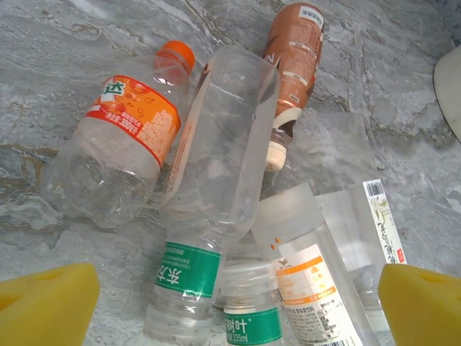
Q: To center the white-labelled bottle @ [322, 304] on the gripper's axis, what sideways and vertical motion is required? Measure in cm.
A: 5.9cm to the right / 9.4cm down
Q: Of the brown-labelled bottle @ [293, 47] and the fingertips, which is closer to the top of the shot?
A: the brown-labelled bottle @ [293, 47]
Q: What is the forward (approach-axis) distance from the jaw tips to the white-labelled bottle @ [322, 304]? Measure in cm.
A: 6.8cm
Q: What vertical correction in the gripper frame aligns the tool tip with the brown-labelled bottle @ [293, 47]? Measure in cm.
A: 6.5cm up
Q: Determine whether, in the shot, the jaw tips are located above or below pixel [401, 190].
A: below
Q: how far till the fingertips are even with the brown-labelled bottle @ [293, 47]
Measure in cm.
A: 21.0cm
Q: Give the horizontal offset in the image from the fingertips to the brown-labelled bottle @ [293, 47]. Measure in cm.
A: 5.0cm to the right
